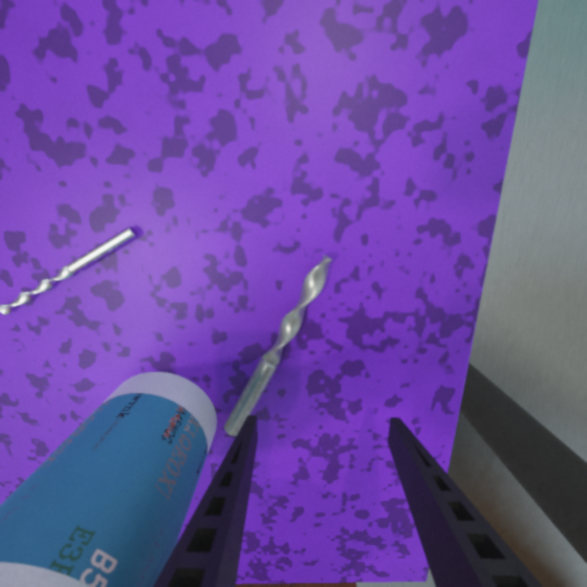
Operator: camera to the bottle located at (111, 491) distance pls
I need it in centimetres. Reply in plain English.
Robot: 7.4cm or so.
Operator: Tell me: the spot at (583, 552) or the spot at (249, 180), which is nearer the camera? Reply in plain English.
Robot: The spot at (249, 180).
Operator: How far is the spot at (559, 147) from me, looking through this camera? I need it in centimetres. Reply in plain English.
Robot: Roughly 70.4cm.
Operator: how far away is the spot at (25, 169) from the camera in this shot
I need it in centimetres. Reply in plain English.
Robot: 9.9cm, roughly.
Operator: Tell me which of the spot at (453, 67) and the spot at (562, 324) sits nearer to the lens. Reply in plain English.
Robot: Looks like the spot at (453, 67).
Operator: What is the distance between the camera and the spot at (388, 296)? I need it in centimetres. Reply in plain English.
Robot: Depth: 11.3cm.
